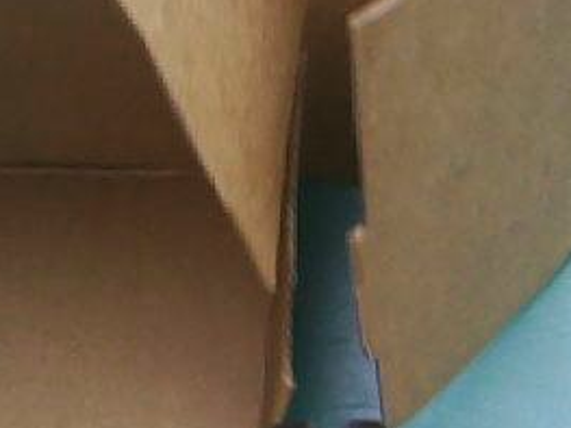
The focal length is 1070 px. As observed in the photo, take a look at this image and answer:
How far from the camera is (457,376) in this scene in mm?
337

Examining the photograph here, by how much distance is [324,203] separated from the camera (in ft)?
1.20

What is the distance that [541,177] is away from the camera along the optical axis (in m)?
0.26

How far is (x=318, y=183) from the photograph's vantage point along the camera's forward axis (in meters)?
0.37

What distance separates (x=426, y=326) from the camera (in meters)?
0.27

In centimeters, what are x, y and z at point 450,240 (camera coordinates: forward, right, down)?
(24.0, 3.7, 0.6)

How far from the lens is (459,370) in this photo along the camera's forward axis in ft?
1.08

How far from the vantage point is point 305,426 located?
11.7 cm

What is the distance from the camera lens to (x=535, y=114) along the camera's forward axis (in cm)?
22.8

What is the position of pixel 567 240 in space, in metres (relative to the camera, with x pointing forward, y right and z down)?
(0.324, 0.086, 0.008)

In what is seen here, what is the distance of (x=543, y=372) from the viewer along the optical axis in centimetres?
33.5
